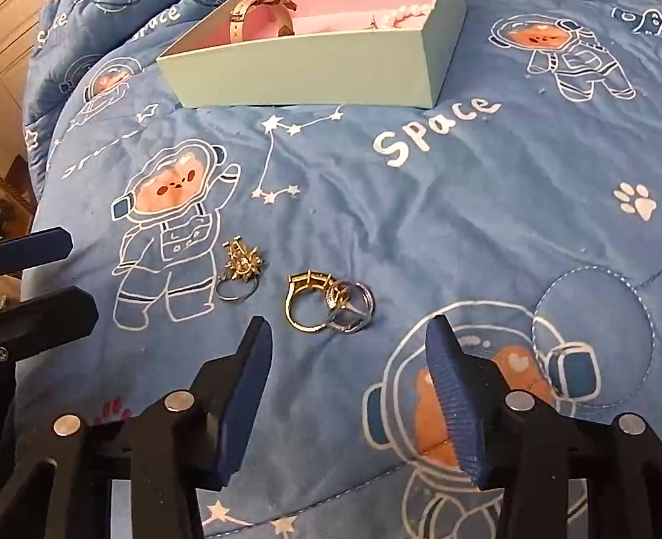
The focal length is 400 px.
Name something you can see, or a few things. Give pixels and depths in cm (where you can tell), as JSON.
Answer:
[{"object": "gold band ring", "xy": [307, 303]}, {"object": "silver ring", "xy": [349, 312]}, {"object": "blue space-print quilt", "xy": [574, 167], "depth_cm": 15.2}, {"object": "gold spiky ring", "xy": [240, 272]}]

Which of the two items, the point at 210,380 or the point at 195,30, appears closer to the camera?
the point at 210,380

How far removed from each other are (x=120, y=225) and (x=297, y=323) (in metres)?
0.13

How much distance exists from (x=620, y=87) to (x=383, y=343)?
0.653 feet

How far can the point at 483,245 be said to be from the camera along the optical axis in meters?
0.15

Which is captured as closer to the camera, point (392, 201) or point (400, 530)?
point (400, 530)

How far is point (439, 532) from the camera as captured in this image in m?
0.10

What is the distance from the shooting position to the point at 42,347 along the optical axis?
10.6 cm

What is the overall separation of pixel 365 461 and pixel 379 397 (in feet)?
0.07

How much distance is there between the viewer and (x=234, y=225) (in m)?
0.19

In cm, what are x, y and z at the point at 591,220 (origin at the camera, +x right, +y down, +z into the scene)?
(10.8, -1.7, 13.8)

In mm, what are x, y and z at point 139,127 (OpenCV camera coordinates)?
(-156, -109, 278)

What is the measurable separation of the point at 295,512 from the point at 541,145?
0.604ft

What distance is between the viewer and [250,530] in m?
0.11

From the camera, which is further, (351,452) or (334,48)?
(334,48)

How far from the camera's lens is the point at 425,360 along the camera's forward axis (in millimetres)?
132

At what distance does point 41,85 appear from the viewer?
357 millimetres

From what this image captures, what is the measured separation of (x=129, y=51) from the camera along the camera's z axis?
0.35m
